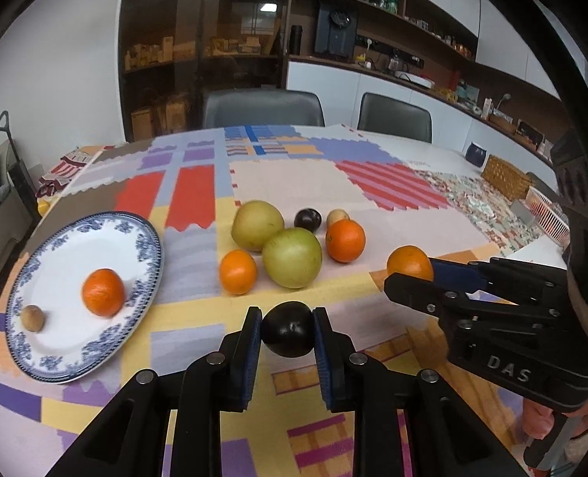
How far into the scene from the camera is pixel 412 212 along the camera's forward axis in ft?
1.078

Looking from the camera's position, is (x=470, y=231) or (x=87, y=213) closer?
(x=87, y=213)

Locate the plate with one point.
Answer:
[56,257]

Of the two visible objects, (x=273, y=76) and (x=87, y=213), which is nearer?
(x=87, y=213)

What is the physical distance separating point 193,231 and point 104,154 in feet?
1.532

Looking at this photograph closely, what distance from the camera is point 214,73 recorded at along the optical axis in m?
0.960

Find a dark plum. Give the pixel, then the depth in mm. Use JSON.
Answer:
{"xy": [288, 329], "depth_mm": 103}

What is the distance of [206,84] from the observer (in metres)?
0.961

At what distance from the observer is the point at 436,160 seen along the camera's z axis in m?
0.618

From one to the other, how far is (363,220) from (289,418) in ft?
0.777

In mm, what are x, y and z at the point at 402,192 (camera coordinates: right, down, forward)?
(187, -82, 377)

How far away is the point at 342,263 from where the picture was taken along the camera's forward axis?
22.9 centimetres

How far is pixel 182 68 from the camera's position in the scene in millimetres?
912

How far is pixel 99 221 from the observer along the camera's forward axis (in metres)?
0.223

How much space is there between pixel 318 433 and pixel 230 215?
0.234 meters

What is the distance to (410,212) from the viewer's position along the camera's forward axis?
32.6cm

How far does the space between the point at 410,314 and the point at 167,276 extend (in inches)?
8.78

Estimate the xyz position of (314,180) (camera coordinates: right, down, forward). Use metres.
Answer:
(0.031, -0.089, 0.359)

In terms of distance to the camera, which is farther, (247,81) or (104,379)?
(247,81)
